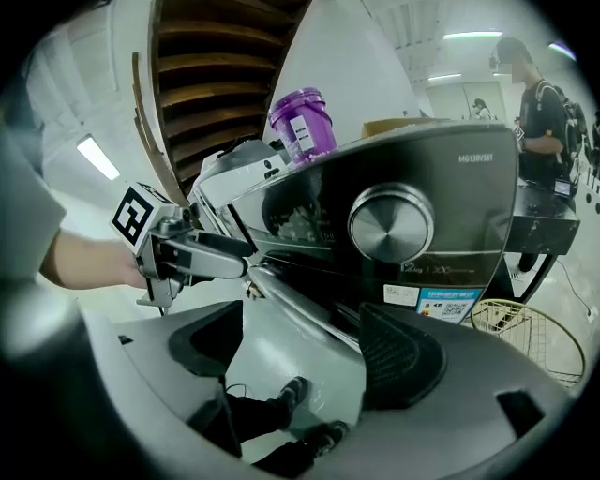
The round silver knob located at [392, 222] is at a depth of 0.092 metres.
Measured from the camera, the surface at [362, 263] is 0.145 metres away.
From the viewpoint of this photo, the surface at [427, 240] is 0.083 metres away.
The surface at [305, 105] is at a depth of 0.267 metres.
